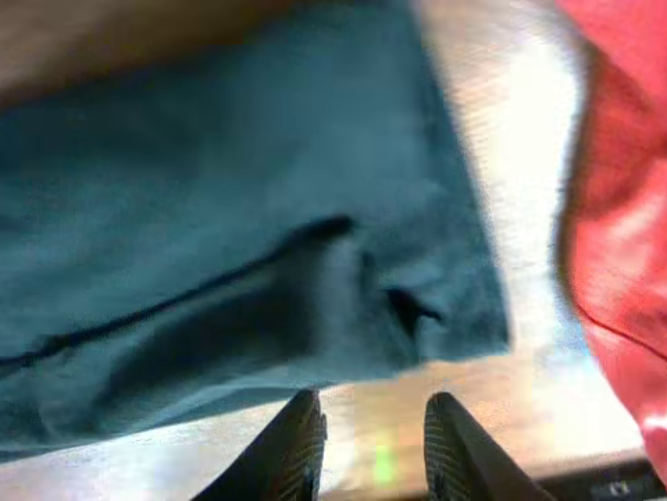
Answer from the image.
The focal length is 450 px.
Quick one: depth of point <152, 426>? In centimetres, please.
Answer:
21.4
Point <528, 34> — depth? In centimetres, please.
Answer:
11.7
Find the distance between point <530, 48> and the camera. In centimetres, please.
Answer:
11.9
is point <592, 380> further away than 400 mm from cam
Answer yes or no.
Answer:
no
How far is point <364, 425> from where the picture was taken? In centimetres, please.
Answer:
23.7
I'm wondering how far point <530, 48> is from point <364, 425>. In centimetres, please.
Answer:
19.3
